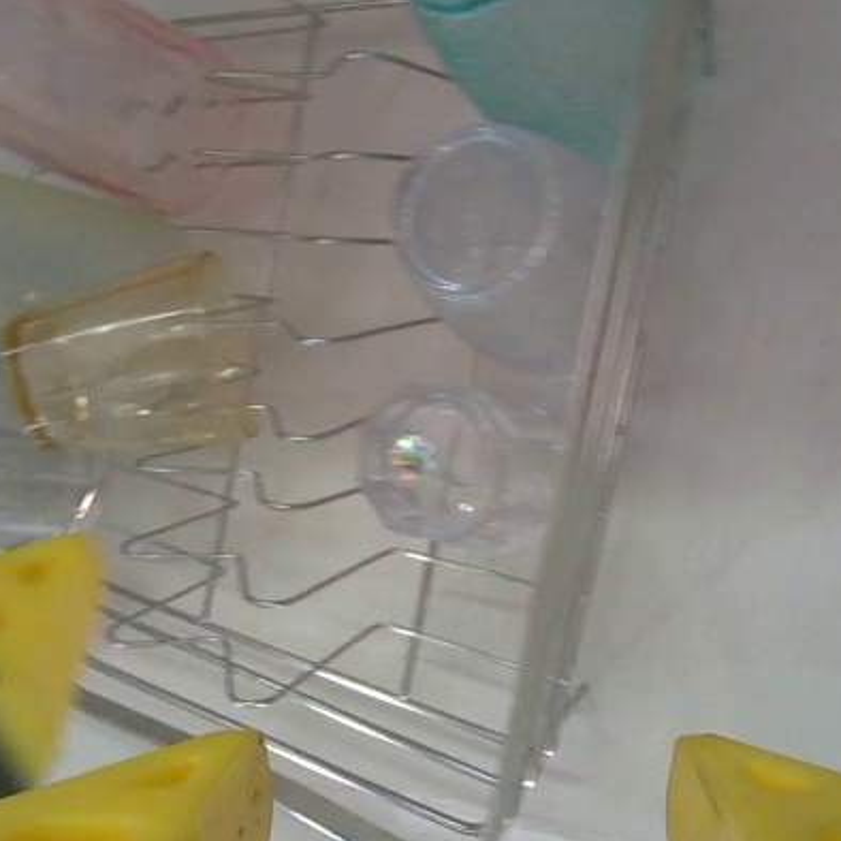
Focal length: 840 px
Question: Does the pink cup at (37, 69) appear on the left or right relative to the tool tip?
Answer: Looks like left.

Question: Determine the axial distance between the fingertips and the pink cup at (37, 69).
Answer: Around 27.6 centimetres to go.

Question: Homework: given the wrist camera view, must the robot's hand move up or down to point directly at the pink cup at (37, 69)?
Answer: Up, toward the pink cup at (37, 69).

